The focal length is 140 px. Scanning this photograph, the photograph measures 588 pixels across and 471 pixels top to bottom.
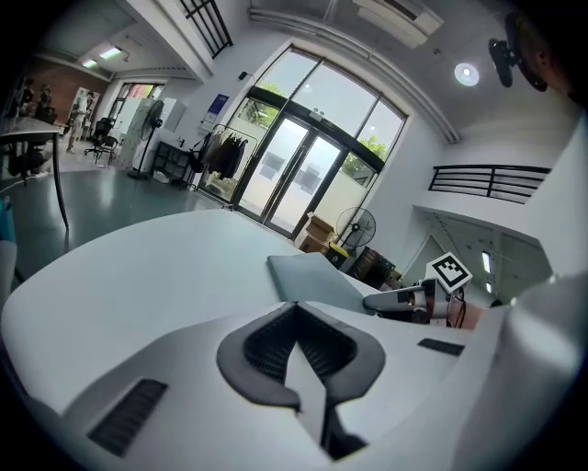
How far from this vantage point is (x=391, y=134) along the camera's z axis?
8.413 ft

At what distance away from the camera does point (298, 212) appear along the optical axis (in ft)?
10.05

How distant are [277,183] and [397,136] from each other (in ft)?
10.52

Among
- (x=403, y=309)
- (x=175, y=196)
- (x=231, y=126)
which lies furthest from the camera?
(x=231, y=126)

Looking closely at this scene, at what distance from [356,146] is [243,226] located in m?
3.27

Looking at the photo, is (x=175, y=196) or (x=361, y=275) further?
(x=361, y=275)

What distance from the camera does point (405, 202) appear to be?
2.78 metres

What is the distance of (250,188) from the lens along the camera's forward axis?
2859 millimetres

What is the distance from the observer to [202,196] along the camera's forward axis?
2.62 m

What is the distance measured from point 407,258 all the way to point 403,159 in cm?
257.0

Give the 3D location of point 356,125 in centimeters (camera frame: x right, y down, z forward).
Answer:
(141.4, -247.9, 251.1)

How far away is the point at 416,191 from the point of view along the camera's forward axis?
8.877 feet

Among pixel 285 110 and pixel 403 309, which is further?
pixel 285 110

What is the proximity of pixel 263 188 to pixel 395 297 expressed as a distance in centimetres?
302.8

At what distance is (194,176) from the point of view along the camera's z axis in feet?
7.87

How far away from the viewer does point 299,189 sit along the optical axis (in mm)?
2919

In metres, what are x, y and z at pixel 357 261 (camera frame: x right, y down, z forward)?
(1.352, 0.573, 2.785)
